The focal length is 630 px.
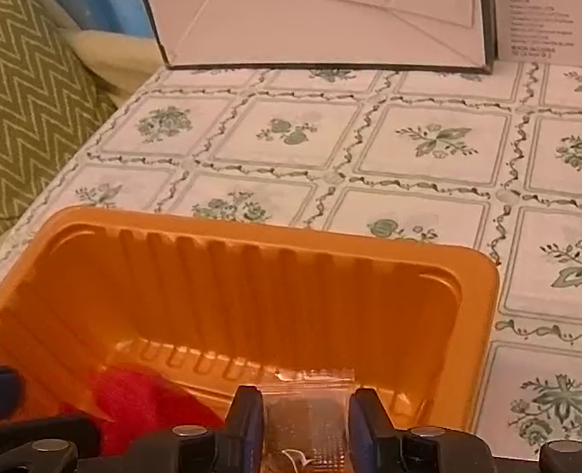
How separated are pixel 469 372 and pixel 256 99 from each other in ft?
1.041

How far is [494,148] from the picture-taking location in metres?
0.364

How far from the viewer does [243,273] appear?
26.8cm

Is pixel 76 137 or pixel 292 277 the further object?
pixel 76 137

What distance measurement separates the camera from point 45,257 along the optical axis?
0.950 feet

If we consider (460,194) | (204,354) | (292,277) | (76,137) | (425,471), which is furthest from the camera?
(76,137)

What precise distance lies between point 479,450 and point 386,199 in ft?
0.882

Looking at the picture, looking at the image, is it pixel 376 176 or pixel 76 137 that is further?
pixel 76 137

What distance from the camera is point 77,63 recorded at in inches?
43.60

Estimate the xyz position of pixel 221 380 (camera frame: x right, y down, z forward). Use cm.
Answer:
(-3.3, 6.7, 29.0)

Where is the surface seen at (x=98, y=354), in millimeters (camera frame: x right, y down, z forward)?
(-98, 59, 310)

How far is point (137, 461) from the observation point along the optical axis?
85mm

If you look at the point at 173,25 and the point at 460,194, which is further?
the point at 173,25

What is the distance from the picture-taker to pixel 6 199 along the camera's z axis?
1015 mm

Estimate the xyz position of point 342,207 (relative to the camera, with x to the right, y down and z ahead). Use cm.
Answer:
(2.9, -1.6, 35.5)

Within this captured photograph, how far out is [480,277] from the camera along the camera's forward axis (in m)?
0.221

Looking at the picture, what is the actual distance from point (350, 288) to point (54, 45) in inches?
40.23

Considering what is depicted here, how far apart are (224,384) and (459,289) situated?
12.2cm

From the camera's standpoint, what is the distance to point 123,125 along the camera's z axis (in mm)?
479

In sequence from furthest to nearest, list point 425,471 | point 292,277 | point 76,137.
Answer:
point 76,137 → point 292,277 → point 425,471

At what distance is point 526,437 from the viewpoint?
23.6 centimetres

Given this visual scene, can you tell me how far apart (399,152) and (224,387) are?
17.9cm

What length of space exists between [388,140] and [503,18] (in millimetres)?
129
